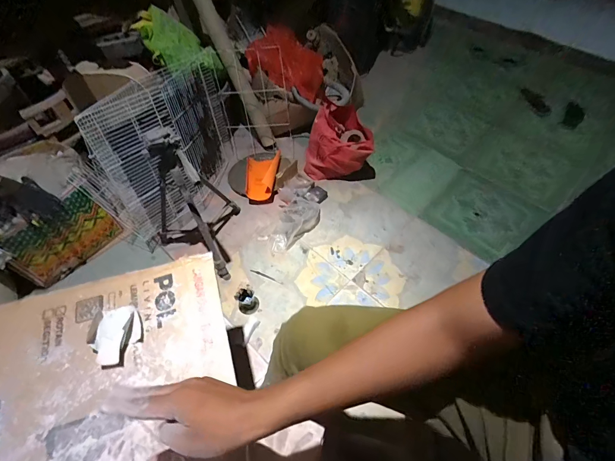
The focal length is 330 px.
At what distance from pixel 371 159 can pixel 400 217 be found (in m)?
0.313

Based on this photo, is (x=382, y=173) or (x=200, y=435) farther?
(x=382, y=173)

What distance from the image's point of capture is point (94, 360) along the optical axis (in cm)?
63.2

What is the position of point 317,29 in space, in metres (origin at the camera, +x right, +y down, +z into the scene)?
(0.052, -1.025, 1.694)

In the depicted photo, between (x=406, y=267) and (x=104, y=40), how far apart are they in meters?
1.510

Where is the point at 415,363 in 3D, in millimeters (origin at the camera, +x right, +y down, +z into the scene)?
(114, 141, 353)

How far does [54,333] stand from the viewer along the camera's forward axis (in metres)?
0.652

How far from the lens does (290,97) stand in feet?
4.696

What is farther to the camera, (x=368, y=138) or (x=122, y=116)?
(x=368, y=138)

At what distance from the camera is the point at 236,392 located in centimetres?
36.2

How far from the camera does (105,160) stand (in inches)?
39.48

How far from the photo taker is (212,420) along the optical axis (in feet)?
1.116

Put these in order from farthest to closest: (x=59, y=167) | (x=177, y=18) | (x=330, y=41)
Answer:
1. (x=330, y=41)
2. (x=177, y=18)
3. (x=59, y=167)

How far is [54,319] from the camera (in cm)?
66.6

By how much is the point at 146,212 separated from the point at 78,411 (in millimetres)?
729

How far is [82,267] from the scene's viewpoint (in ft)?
4.031

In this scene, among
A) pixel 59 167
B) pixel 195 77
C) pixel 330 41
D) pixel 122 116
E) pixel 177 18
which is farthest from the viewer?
pixel 330 41

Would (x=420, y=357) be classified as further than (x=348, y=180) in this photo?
No

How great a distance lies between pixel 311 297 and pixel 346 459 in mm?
485

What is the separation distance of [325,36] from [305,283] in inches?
52.03

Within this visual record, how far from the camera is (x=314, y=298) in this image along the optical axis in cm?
118.1

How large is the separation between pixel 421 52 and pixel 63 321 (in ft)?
7.171

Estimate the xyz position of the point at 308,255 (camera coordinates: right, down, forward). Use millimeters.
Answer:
(3, 94, 1262)
